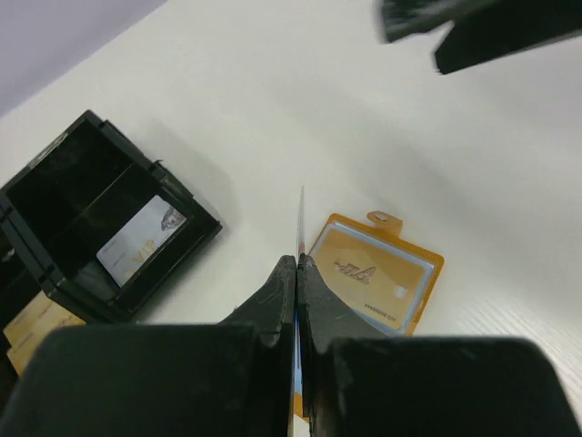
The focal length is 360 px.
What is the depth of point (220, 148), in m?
0.395
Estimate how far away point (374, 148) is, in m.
0.347
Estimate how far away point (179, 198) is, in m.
0.301
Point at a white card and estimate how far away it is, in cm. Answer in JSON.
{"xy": [142, 236], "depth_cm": 36.0}
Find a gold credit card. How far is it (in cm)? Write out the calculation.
Location: (383, 275)
Endpoints: (312, 249), (426, 300)
Span in pixels = √((426 - 312)² + (300 - 249)²) = 125 px
Real span ≈ 10.0 cm
Depth = focal length · real span / span in pixels = 360 · 10.0 / 125 = 28.8 cm
